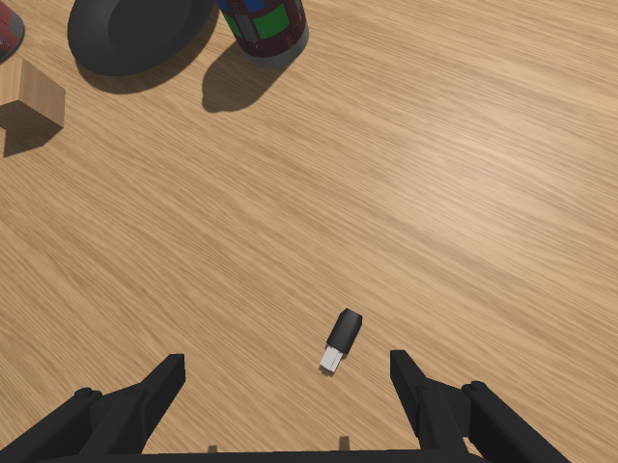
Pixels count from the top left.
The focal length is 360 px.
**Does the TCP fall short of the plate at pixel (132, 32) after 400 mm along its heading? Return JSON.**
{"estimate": false}

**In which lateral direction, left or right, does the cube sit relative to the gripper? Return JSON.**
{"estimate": "left"}

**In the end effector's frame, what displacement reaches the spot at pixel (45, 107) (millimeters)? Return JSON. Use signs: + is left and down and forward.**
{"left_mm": 260, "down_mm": -151, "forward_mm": 246}

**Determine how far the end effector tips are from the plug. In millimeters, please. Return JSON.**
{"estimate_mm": 118}

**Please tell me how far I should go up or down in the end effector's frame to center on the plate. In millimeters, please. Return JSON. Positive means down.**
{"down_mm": -240}

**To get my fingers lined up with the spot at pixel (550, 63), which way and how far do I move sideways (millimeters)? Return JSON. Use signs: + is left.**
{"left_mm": -202}

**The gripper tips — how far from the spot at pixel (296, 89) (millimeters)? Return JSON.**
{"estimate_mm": 267}

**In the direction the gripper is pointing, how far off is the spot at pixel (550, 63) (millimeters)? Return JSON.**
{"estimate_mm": 168}

